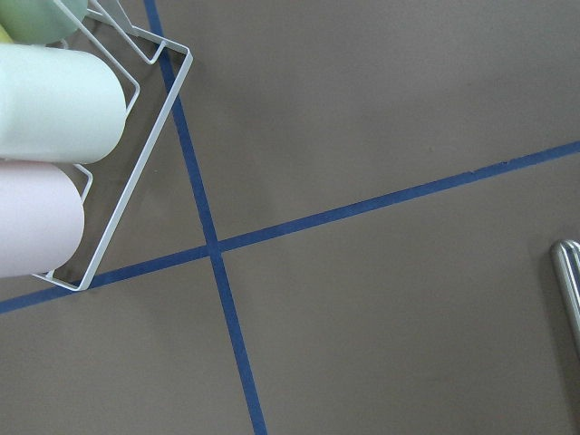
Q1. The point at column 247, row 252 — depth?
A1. approx. 35.8 centimeters

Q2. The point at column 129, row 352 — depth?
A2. approx. 34.7 centimeters

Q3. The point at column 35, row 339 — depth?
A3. approx. 34.7 centimeters

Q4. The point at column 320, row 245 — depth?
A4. approx. 36.0 centimeters

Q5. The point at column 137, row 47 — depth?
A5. approx. 36.1 centimeters

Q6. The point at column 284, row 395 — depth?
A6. approx. 34.4 centimeters

